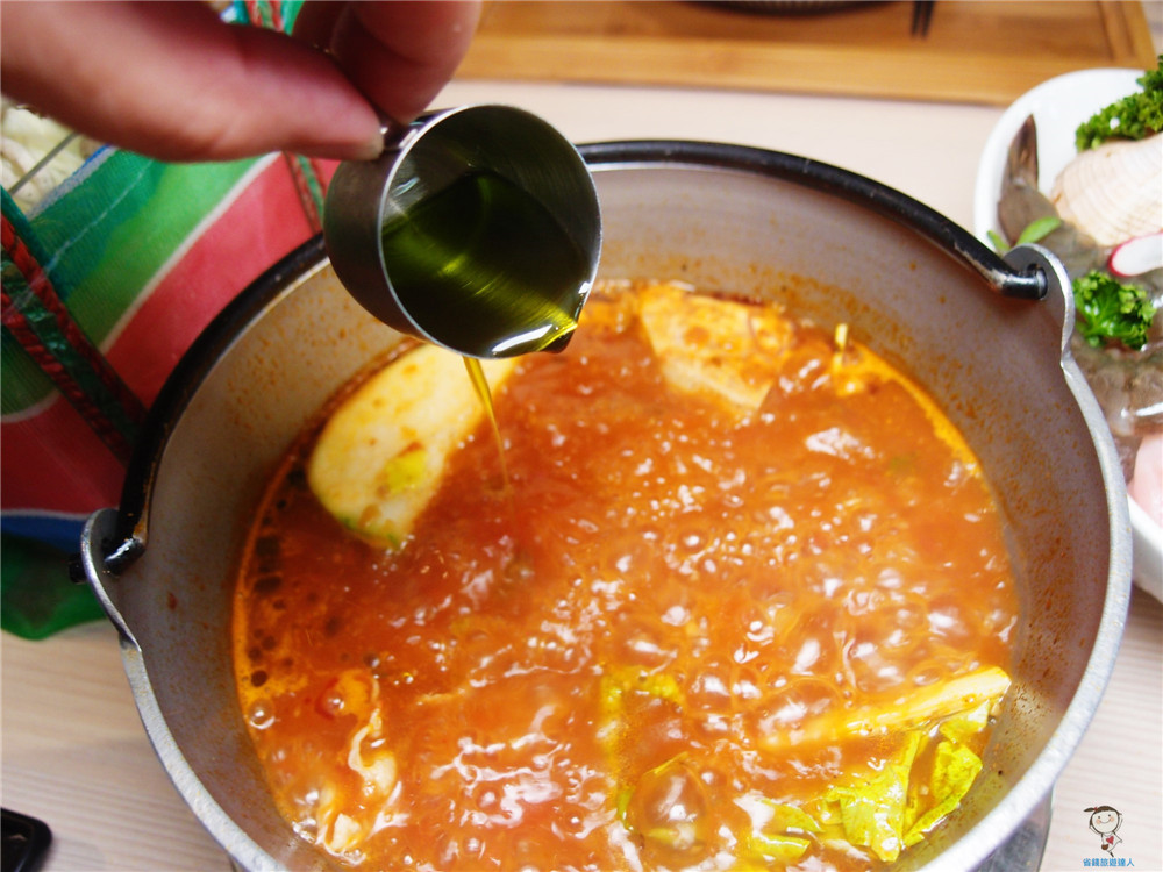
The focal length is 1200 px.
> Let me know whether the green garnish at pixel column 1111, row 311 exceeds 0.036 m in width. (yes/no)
No.
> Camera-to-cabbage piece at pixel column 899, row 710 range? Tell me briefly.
Around 0.272 m.
